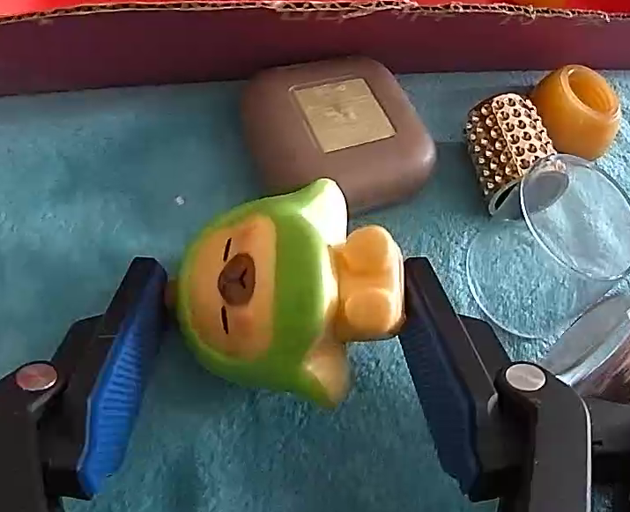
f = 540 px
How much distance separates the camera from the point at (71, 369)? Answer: 83 mm
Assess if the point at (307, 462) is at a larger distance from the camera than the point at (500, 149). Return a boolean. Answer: false
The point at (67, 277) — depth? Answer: 126 mm
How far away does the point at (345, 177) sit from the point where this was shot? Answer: 136 mm
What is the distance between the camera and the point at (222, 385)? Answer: 123 mm
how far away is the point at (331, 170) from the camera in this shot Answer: 136 mm
